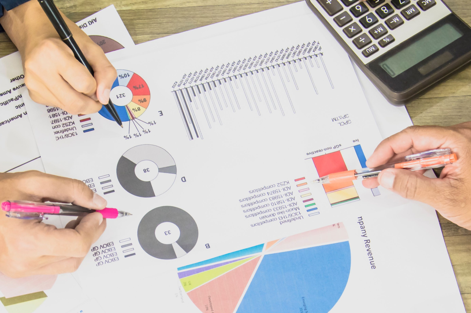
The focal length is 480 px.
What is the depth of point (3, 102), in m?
0.498
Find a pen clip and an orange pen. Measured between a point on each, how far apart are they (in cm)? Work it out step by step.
Pen clip: at (428, 154), depth ≈ 46.1 cm
Orange pen: at (407, 164), depth ≈ 45.6 cm
Difference in the image plane ≈ 2.5 cm
Depth difference = 46.1 - 45.6 = 0.5 cm
Distance = sqrt(difference in the image plane^2 + depth difference^2) = sqrt(2.5^2 + 0.5^2) = 2.5 cm
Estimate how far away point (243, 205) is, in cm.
48.7
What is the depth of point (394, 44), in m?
0.506
